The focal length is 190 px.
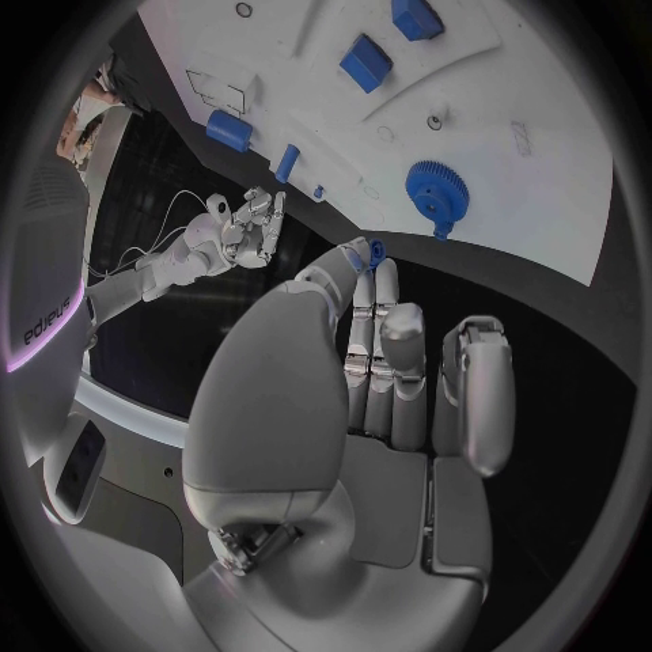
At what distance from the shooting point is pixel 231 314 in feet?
3.306

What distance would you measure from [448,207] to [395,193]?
0.078 meters

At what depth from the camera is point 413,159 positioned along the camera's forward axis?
0.122 meters

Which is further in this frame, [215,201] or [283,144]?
[215,201]

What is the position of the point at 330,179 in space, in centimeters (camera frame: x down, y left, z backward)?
(-15.7, -0.3, -21.4)

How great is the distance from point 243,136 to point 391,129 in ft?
0.632

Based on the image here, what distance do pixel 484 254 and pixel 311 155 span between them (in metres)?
0.228

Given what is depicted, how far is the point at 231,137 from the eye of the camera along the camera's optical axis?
0.563ft

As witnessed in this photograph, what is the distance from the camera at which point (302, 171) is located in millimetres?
225

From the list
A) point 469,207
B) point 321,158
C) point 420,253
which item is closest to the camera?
point 469,207

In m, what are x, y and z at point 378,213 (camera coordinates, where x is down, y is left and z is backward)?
(-0.142, -0.078, -0.260)

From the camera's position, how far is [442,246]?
0.748ft

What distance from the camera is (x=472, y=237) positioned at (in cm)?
15.6

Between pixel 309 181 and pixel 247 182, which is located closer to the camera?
pixel 309 181

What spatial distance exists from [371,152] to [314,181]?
117 mm

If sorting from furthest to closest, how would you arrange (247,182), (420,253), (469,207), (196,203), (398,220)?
(196,203) > (247,182) > (420,253) > (398,220) > (469,207)

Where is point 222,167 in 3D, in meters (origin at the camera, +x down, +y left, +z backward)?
(-0.385, 0.320, -0.418)

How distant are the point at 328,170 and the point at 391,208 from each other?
95 millimetres

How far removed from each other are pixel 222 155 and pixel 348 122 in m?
0.396

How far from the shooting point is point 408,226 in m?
0.237

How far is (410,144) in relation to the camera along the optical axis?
0.109 metres

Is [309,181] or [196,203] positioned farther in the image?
[196,203]

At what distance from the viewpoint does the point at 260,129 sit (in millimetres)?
179
